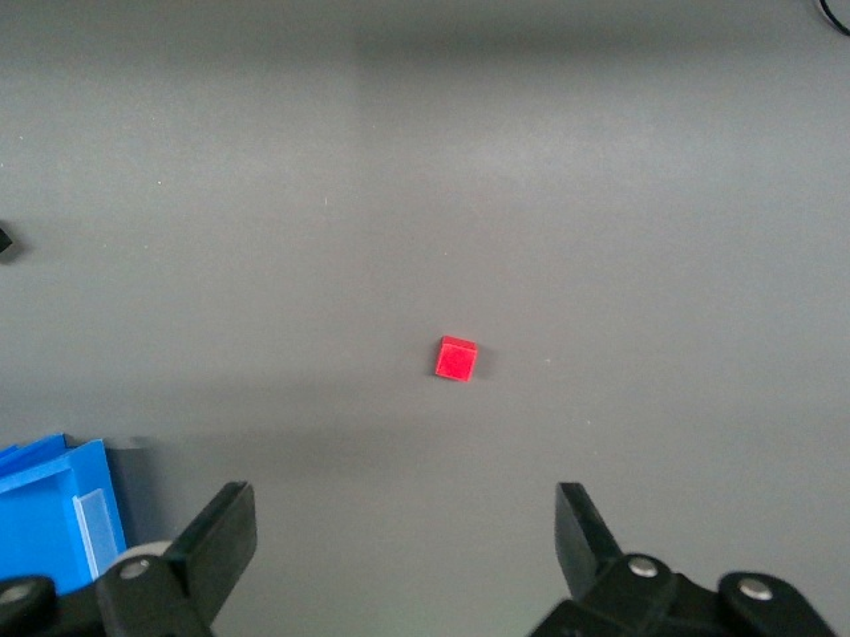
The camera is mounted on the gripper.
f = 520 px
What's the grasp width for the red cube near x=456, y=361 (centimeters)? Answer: Roughly 3.9cm
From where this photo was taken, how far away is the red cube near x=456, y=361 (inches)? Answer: Roughly 21.2in
